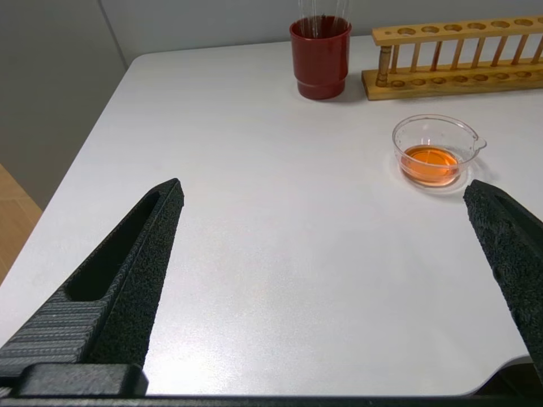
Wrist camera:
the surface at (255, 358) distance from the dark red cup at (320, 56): 37 centimetres
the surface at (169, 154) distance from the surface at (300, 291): 25 centimetres
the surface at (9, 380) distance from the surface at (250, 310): 25 centimetres
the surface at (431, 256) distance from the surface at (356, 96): 27 centimetres
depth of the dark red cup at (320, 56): 47 centimetres
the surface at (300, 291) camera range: 31 centimetres
